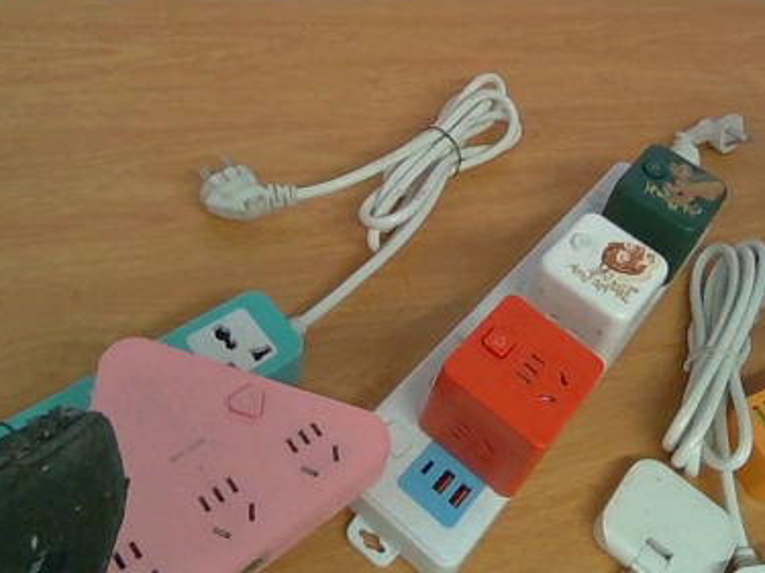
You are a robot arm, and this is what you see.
To back off from the white two-prong plug, should the gripper slide right or left?
(1) right
(2) left
Answer:
(2)
Which direction on screen, down or up, brings the pink triangular socket at [219, 478] to the teal socket at [239, 341]?
(1) up
(2) down
Answer:
(1)
In the wrist camera image, does the white two-prong plug need to be moved right or left to be at the long white strip?
(1) right
(2) left
Answer:
(2)
Taking the long white strip as the reference point, is the teal socket at [239, 341] to the right or to the left in the picture?
(1) left
(2) right
Answer:
(1)
Considering only the image's vertical axis, to reach the teal socket at [239, 341], which way does the white two-prong plug need to move?
(1) up
(2) down
Answer:
(1)
gripper needs to avoid the pink triangular socket at [219, 478] — move left or right?
(1) right
(2) left
Answer:
(1)
Tell me if the long white strip is up or down from the teal socket at [239, 341] in this photo.
(1) down
(2) up
Answer:
(1)
